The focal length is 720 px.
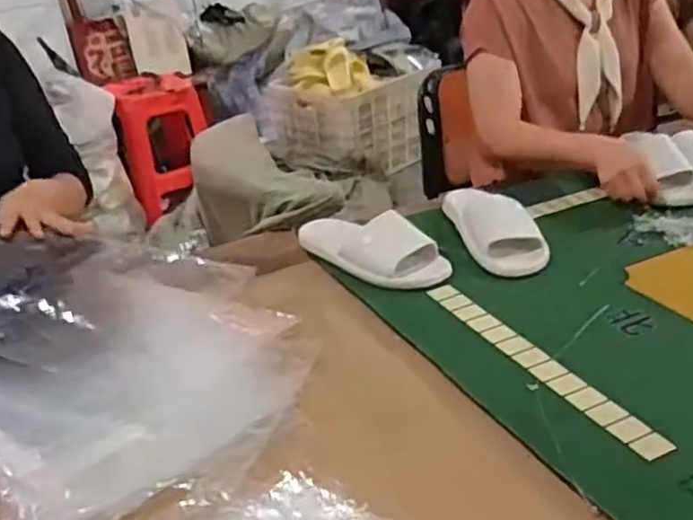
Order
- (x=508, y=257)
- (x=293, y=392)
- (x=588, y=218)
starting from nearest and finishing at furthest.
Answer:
(x=293, y=392) → (x=508, y=257) → (x=588, y=218)

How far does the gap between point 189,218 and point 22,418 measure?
869 millimetres

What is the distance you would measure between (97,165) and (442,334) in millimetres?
1945

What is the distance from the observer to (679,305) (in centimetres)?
96.3

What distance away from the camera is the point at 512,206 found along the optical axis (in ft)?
3.62

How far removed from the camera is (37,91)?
3.953 ft

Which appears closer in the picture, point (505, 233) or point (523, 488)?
point (523, 488)

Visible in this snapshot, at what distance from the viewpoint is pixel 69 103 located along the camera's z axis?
242.4 centimetres

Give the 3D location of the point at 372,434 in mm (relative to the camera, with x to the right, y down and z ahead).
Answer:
(27, 184, 745)

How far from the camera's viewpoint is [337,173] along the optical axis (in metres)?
2.94

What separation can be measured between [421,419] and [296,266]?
462 mm

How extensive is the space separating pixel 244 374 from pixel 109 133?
1.95 metres

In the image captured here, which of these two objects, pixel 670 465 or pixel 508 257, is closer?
pixel 670 465

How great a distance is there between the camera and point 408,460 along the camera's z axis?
28.25 inches

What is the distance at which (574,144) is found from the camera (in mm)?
1259

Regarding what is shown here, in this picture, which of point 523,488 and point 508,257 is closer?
point 523,488

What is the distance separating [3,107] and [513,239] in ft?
2.64

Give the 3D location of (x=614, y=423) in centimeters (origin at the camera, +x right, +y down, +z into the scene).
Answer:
(28.6, 17.5, 75.1)

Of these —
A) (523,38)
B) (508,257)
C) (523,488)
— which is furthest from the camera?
(523,38)

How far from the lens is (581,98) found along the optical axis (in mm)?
1426

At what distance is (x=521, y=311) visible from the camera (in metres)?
0.96

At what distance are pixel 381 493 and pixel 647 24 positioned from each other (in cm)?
119.4

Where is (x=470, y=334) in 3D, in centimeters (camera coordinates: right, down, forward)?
(15.8, 9.5, 90.4)
